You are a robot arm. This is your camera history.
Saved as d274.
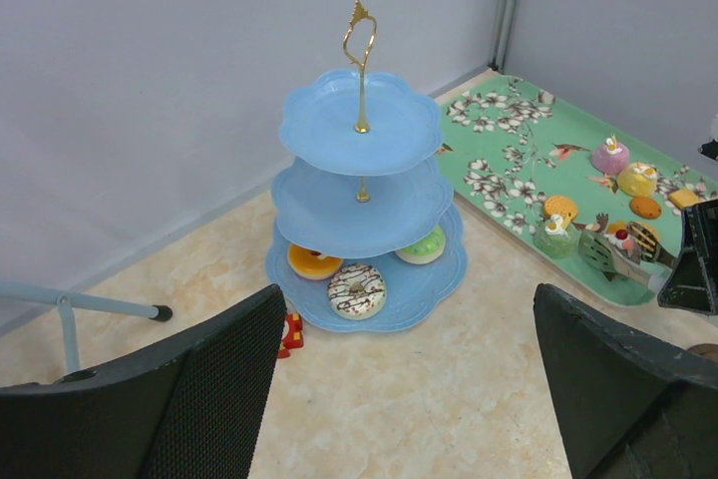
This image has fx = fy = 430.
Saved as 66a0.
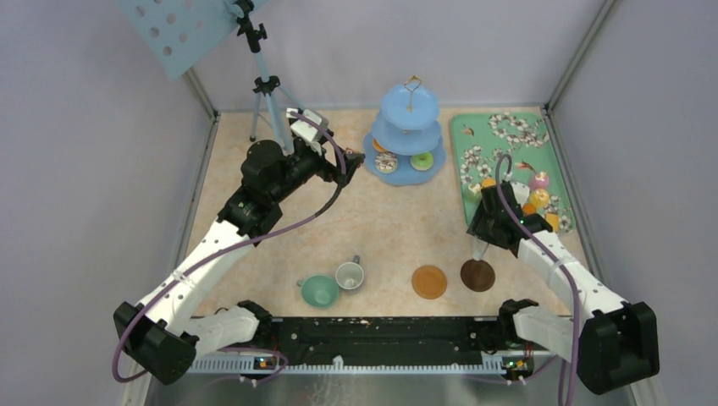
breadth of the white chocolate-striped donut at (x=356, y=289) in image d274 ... 2.6 in.
